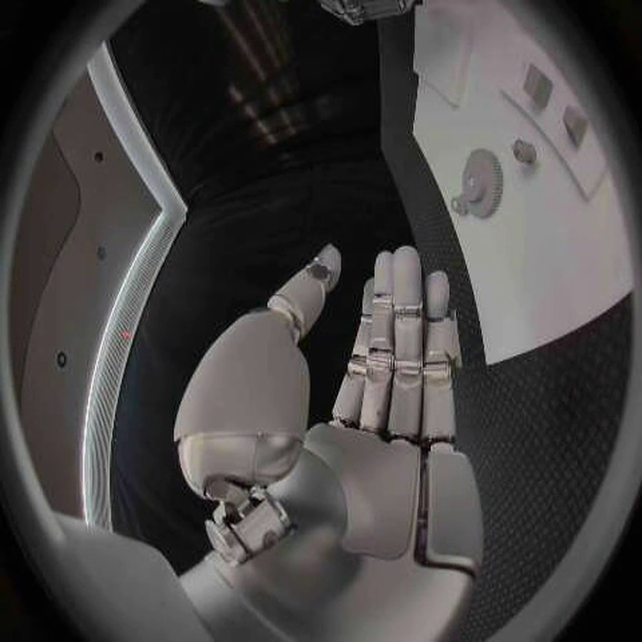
From the viewpoint of this photo, pixel (329, 372) is 62 cm away.
Of pixel (229, 179) and pixel (265, 217), the one in front from the camera's view is pixel (265, 217).
From where the picture was taken, pixel (216, 244) is about 108 cm away.
